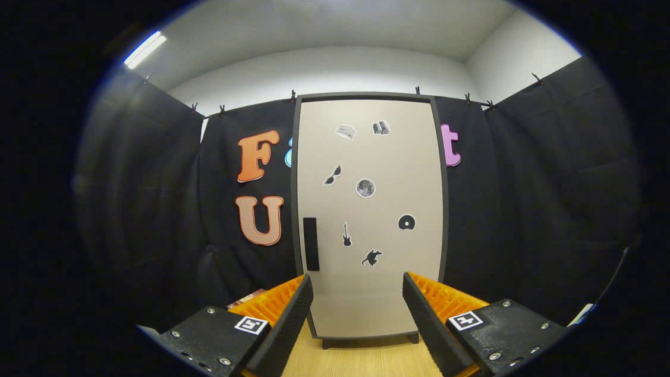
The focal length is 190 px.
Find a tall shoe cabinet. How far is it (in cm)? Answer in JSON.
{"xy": [370, 217], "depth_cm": 43.3}
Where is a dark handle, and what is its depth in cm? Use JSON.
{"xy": [311, 244], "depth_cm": 42.5}
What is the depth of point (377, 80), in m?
1.214
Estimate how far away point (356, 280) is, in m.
0.427
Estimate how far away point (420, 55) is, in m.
1.326
